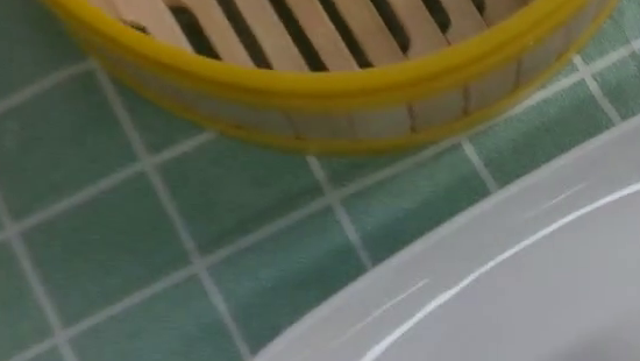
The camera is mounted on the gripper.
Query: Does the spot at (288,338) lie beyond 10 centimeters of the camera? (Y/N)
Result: Y
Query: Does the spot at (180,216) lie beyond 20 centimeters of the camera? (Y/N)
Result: Y
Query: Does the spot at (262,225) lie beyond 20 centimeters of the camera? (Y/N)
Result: Y
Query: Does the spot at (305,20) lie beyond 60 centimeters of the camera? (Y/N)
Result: N
